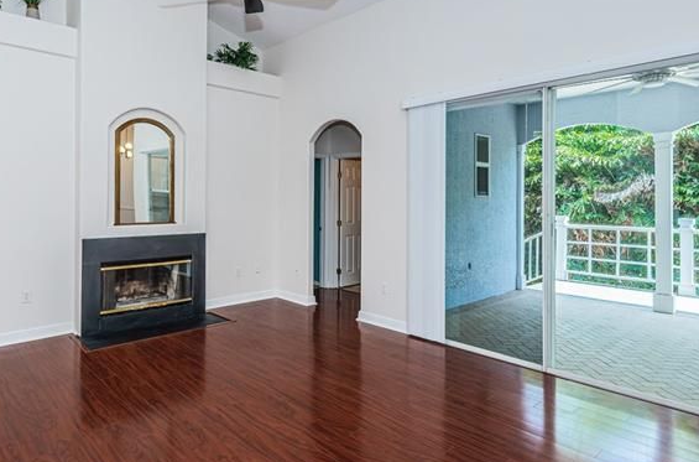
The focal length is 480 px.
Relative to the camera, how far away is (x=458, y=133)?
189 inches

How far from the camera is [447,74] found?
184 inches

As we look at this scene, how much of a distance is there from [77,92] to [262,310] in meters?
3.23

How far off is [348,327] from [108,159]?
311 centimetres

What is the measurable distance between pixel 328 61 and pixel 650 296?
13.3 ft

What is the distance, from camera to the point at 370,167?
5433 mm

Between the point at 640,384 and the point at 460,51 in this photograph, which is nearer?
the point at 640,384

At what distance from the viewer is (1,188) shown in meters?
4.05

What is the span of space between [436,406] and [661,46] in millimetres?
2867

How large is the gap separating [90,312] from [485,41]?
4.50 metres

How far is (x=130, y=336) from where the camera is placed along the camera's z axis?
461 cm

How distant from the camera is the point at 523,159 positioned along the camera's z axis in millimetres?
4375

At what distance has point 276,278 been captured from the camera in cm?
661

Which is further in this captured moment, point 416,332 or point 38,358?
point 416,332

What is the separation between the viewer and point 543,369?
4205 millimetres

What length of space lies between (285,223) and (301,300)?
41.1 inches

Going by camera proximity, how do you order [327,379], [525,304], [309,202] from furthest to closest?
[309,202]
[525,304]
[327,379]

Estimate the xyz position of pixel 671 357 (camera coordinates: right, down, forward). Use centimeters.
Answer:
(224, 88, 383)

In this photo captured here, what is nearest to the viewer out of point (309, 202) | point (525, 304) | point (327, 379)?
point (327, 379)

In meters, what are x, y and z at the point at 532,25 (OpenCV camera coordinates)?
(1.47, -1.71, 4.11)

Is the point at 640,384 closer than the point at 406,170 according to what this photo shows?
Yes

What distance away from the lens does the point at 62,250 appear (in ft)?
14.9

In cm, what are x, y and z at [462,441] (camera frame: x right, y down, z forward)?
(61, 120, 296)
